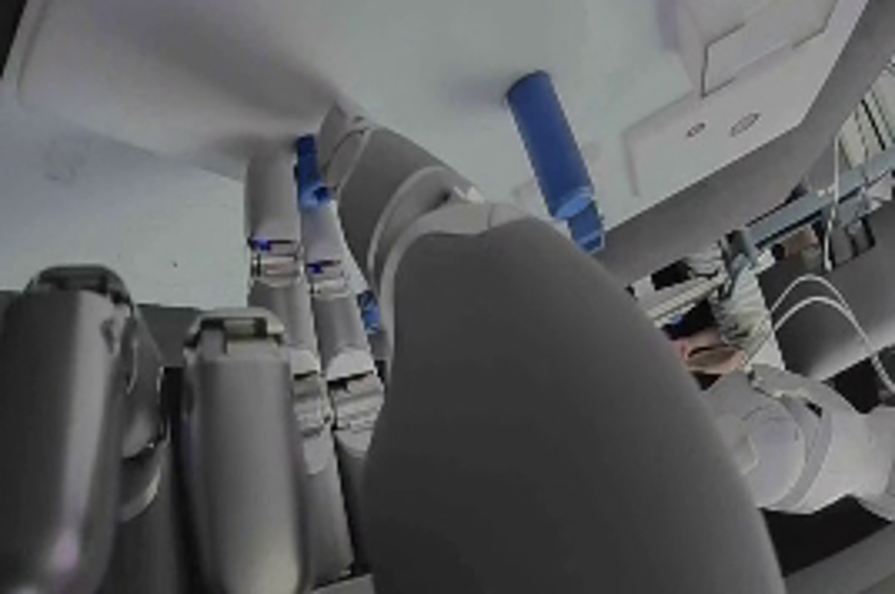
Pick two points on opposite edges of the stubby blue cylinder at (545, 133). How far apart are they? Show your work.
Actual size ≈ 4.3 cm
Edge pixels: (522, 77), (576, 210)
Size in the image = sqrt((576 - 522)^2 + (210 - 77)^2) = 144 px
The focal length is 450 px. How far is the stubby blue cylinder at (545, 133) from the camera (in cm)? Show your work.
Depth = focal length * actual size / size in the image = 450 * 4.3 / 144 = 13.4 cm
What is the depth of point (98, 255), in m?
0.152
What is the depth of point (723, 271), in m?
1.452
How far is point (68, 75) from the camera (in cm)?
8.2
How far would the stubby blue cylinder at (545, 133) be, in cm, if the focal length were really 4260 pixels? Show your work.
Depth = focal length * actual size / size in the image = 4260 * 4.3 / 144 = 127.2 cm
